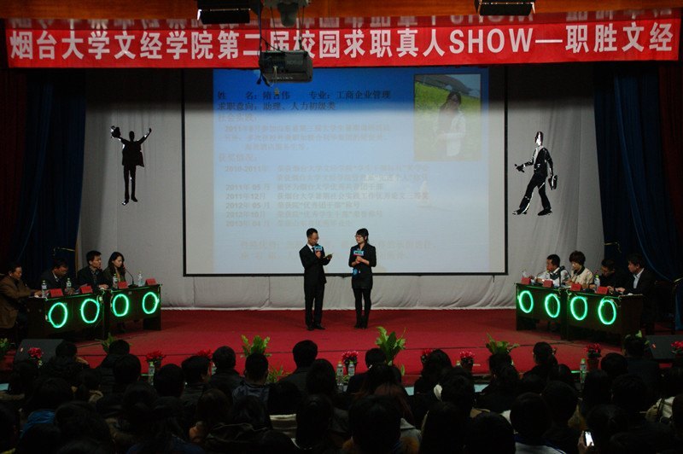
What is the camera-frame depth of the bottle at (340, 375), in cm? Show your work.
Edge pixels: (339, 360), (340, 390)
Real size across the line of sight ≈ 28.6 cm
Apparent size = √((340 − 339)² + (390 − 360)²) = 30 px
Focal length ≈ 980 px
Distance from the camera = focal length × real size / apparent size = 980 × 28.6 / 30 = 934.3 cm
